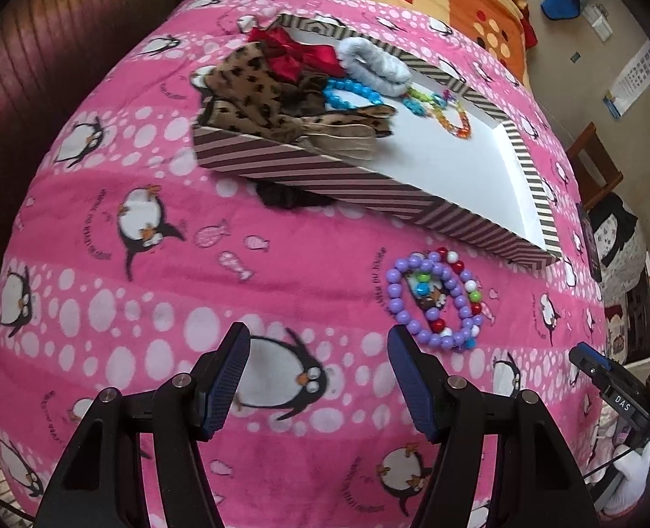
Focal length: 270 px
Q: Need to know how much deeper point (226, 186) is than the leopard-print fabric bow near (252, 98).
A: 0.034 metres farther.
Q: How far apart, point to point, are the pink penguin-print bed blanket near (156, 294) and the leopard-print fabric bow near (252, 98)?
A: 0.120 metres or so.
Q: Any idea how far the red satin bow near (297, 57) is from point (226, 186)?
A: About 0.138 metres apart.
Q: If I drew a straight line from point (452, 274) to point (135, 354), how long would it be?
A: About 0.217 metres, straight-line.
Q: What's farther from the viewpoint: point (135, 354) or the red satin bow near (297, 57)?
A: Probably the red satin bow near (297, 57).
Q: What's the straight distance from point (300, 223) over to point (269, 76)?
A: About 0.091 metres apart.
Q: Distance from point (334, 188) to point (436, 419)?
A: roughly 0.132 metres
